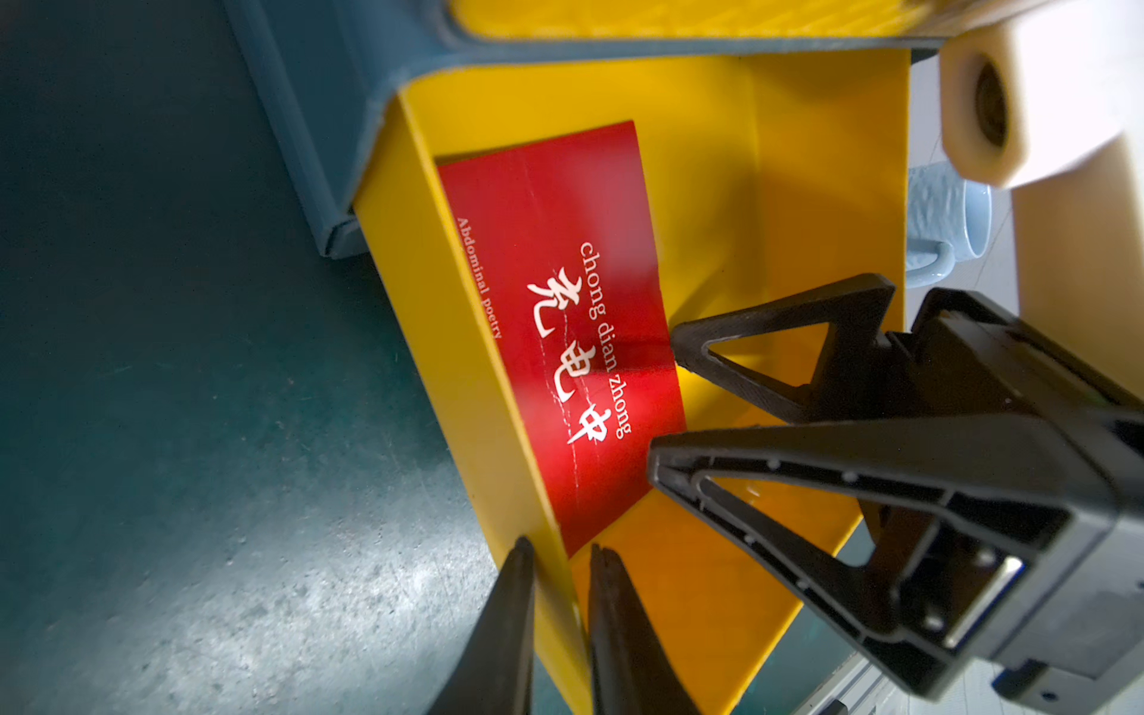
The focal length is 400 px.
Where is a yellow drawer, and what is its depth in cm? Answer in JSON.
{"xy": [772, 137], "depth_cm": 18.8}
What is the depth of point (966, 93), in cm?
8.4
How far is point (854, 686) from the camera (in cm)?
43.9
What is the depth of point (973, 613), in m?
0.088
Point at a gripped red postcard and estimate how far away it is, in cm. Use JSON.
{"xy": [550, 202], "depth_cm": 12.9}
